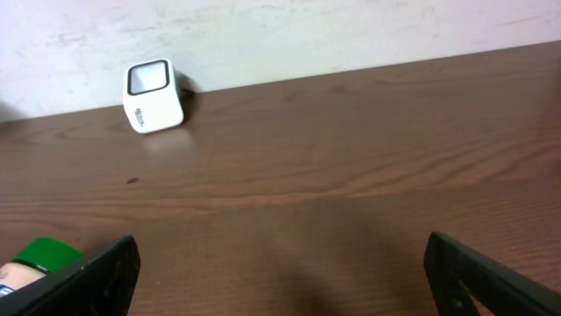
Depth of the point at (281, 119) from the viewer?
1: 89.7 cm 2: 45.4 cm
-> 2
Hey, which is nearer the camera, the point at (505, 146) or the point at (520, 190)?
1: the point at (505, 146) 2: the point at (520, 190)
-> 2
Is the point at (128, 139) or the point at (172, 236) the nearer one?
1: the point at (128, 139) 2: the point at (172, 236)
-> 2
